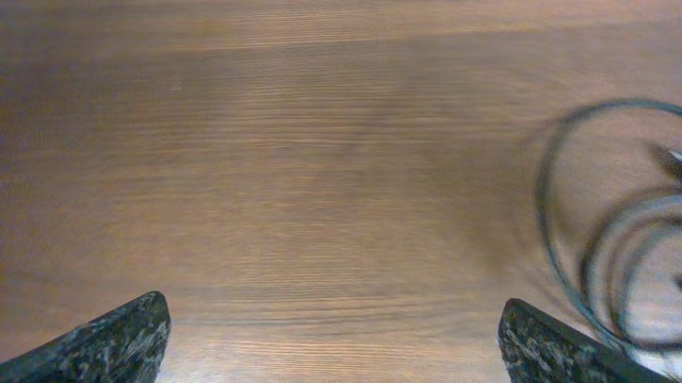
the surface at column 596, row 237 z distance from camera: 11.3 in
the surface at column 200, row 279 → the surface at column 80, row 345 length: 10.8 in
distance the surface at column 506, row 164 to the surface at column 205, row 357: 12.6 in
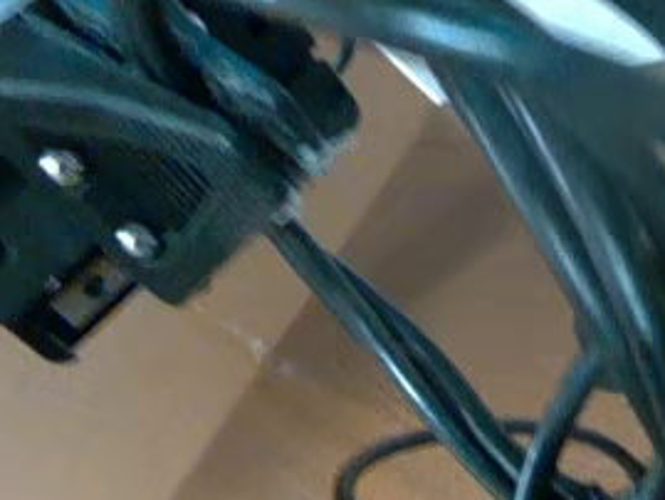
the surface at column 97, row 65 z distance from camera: 5.9 in
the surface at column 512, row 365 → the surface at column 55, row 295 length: 19.6 in
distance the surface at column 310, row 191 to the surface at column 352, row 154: 3.1 in
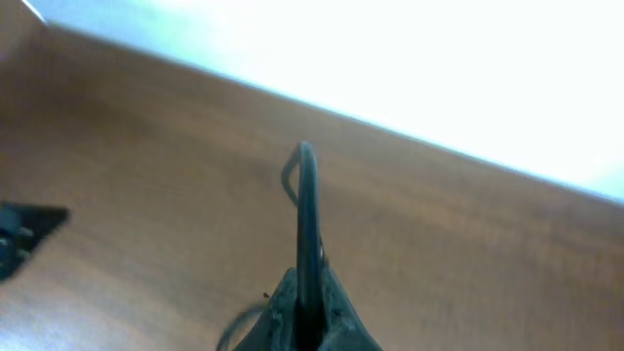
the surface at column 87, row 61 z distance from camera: 29.0 in
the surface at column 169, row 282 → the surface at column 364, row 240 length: 12.8 in
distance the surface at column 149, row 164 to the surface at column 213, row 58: 9.6 in
